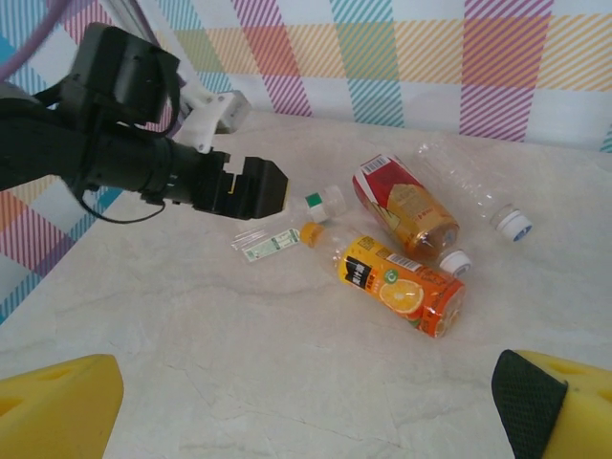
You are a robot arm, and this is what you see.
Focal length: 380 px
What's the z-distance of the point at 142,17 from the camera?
71.0 centimetres
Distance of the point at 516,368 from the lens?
8.4 centimetres
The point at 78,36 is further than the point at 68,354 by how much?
12.6 centimetres
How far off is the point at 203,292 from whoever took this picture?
52.5 centimetres
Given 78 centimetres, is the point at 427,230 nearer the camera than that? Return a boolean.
true
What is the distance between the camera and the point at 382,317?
42.8 centimetres
